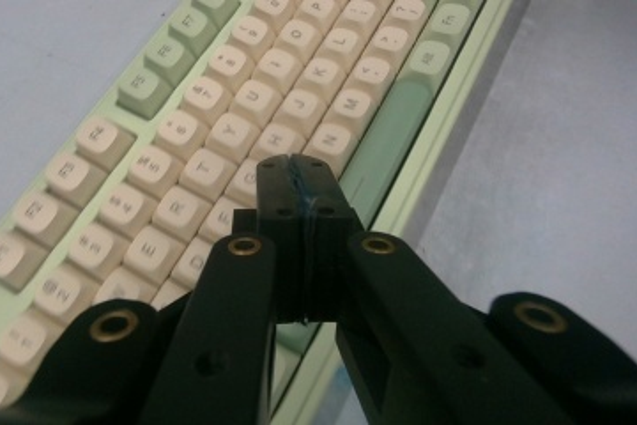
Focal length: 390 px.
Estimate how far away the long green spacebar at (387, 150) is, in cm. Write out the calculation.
Actual span ≈ 1.6 cm
Edges: (364, 139), (402, 158)
Span in pixels = √((402 - 364)² + (158 - 139)²) = 42 px
Distance from the camera = focal length · actual span / span in pixels = 390 · 1.6 / 42 = 14.9 cm
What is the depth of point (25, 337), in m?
0.130
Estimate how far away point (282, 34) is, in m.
0.171
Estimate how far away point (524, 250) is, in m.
0.154
